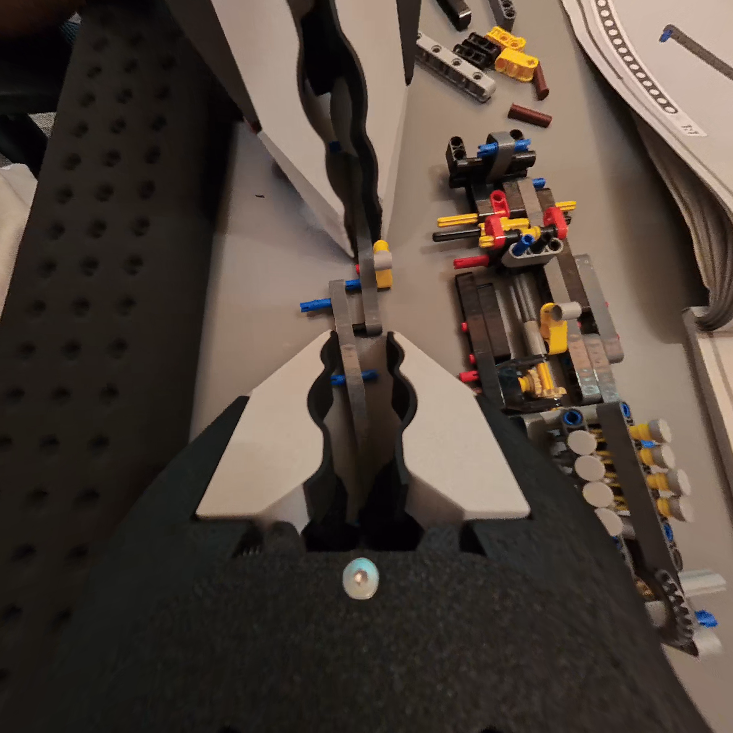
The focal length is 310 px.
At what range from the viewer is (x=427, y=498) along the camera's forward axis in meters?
0.068

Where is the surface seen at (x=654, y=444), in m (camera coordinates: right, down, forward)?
(0.102, 0.028, 0.109)

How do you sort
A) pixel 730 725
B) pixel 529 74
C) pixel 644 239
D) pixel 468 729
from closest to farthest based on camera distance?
pixel 468 729 < pixel 730 725 < pixel 644 239 < pixel 529 74

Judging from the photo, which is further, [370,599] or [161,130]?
[161,130]

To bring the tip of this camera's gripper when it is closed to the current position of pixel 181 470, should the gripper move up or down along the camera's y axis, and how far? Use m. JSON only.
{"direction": "down", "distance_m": 0.039}

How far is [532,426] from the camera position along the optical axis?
123 millimetres

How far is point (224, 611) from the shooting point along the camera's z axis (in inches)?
1.81

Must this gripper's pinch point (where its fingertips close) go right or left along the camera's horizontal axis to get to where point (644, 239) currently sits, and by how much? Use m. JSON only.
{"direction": "right", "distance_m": 0.141}

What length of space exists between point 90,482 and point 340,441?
0.348ft

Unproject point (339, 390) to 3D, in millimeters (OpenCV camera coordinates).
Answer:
(-13, 12, 151)

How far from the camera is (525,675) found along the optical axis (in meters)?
0.040

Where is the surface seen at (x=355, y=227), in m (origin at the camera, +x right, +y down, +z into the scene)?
(-0.006, -0.074, 0.163)

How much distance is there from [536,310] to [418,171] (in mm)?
102

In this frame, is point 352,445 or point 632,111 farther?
point 632,111

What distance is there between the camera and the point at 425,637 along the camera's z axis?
43 millimetres

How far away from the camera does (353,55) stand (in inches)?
4.61

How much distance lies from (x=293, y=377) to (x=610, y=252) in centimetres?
16.9

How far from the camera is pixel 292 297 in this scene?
16.4 centimetres

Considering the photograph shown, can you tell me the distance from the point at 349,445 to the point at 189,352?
9.2 cm

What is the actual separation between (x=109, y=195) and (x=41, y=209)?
3.6 cm

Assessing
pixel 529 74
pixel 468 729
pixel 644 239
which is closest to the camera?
pixel 468 729

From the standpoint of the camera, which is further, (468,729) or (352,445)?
(352,445)

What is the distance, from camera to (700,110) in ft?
0.513

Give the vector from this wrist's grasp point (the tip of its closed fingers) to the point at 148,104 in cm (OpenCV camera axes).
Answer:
(-12.2, -13.2, 2.1)

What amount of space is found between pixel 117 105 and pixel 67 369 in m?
0.153

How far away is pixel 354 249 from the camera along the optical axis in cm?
15.9

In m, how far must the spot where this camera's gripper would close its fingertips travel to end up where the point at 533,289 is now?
0.088
